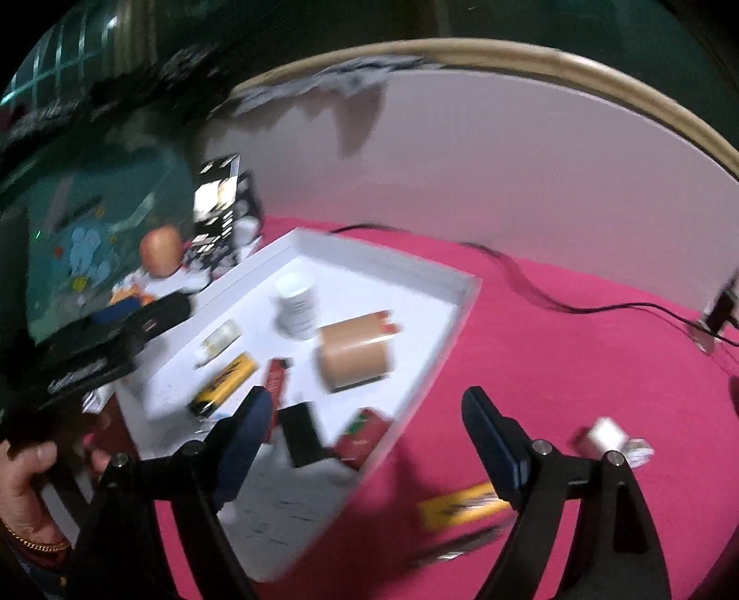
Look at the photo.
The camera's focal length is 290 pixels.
- Who is nearer to the camera, the brown tape roll located at x=353, y=357 or the point at x=322, y=235?
= brown tape roll located at x=353, y=357
- What is the distance between the camera and the tray located at x=383, y=258 (cm)?
= 31.5
- what depth is the point at x=402, y=399 at
Give it in cm.
= 21.7
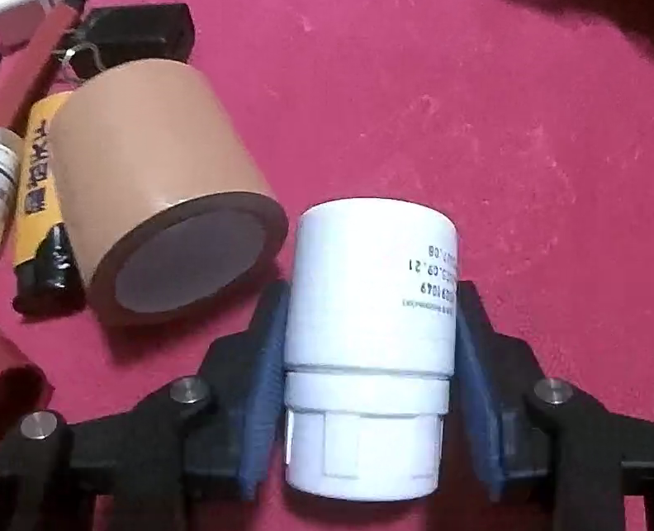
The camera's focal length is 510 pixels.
- Who is nearer to the camera, the white plastic bottle located at x=366, y=263 or the white charger cube located at x=15, y=7?
= white plastic bottle
- What is the distance between the camera and the black box located at x=143, y=32 (cm)?
= 15.9
- what depth is the point at x=223, y=469 at
Give it in cm.
= 7.3
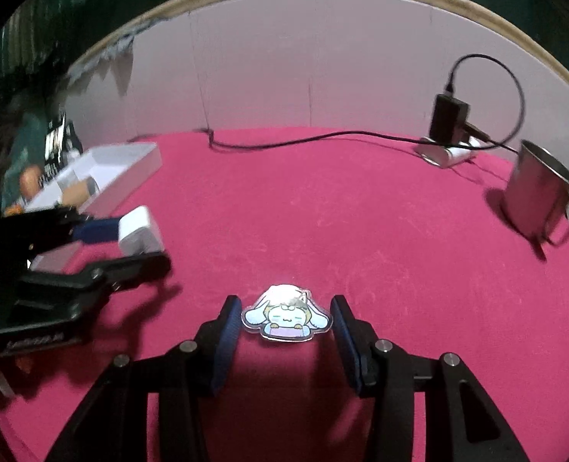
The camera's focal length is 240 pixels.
- Who is nearer to the camera, the flat cartoon-dog charm located at x=287, y=318 or the point at x=423, y=246?
= flat cartoon-dog charm located at x=287, y=318
- What is the distance between the camera and the point at x=337, y=145 (cm)?
= 30.9
- what depth is the point at x=176, y=301 at
Give it in cm.
= 15.3
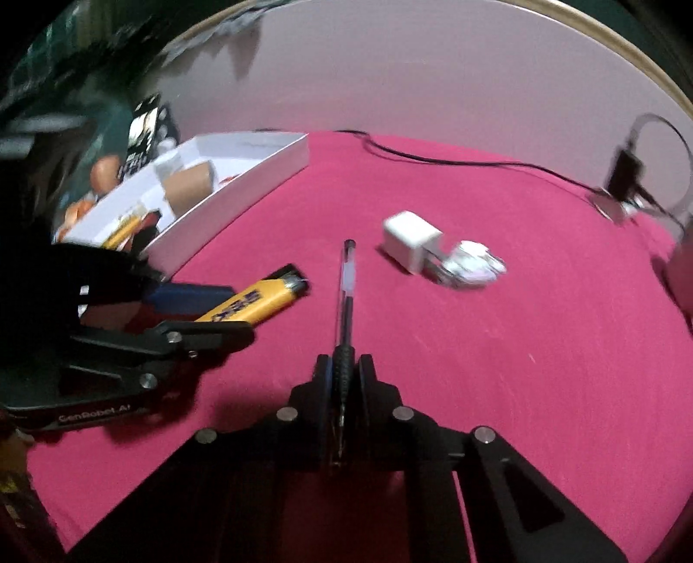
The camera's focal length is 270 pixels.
- Who is nearer to the camera, the point at x=152, y=147 or the black grip located at x=344, y=364?
= black grip located at x=344, y=364
- What is the distance between the camera and the point at x=134, y=263 (cm)?
= 12.6
- what depth is the point at x=439, y=303 at
Give it in cm.
= 14.9
